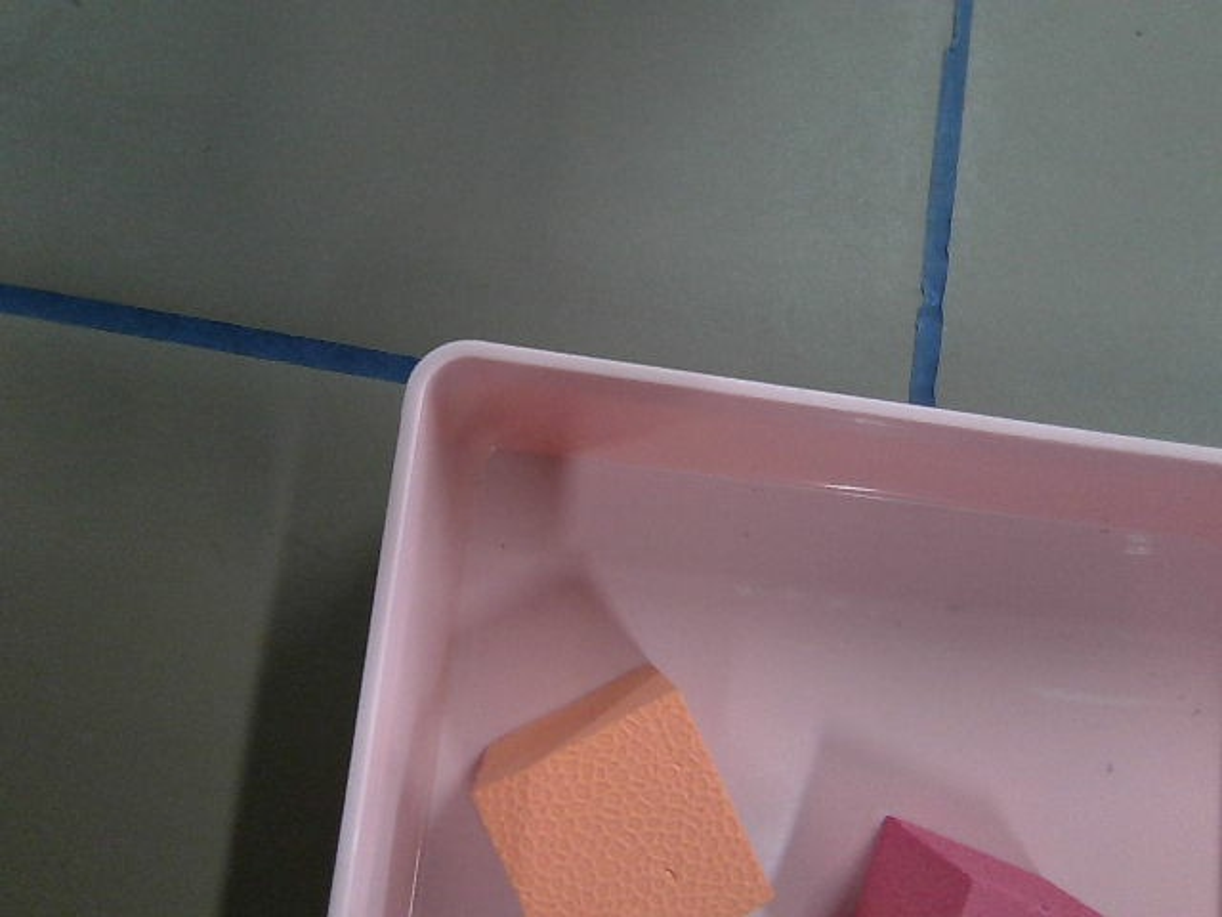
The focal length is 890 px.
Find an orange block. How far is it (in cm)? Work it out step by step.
Position in the image: (621, 805)
Edges: (506, 876), (720, 779)
Apparent span = sqrt((720 - 506)^2 + (876 - 779)^2) = 235 px
Physical span: about 6.3 cm
Depth = focal length * physical span / apparent span = 890 * 6.3 / 235 = 23.9 cm
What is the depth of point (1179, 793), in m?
0.317
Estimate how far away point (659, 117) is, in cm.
33.1
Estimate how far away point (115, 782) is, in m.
0.288
